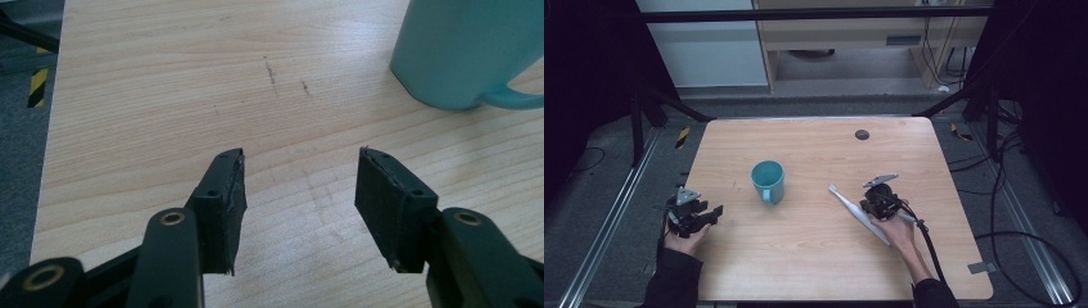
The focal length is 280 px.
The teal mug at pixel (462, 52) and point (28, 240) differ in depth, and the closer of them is the teal mug at pixel (462, 52).
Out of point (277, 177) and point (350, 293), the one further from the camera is point (277, 177).
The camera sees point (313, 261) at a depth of 14.1 cm.
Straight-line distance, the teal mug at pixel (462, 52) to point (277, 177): 12.6 cm.
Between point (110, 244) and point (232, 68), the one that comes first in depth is point (110, 244).
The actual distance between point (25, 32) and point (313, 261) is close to 123.5 cm.
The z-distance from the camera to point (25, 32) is 92.0 cm.
